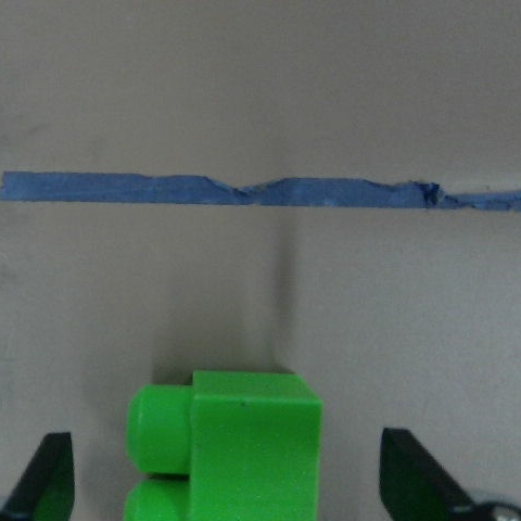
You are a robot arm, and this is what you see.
How far off is the green block @ (245, 444) from whoever took this picture (inches)?

approximately 5.7 inches

how far sideways is the green block @ (245, 444) from the tool tip
In inches, please.

0.2 inches right

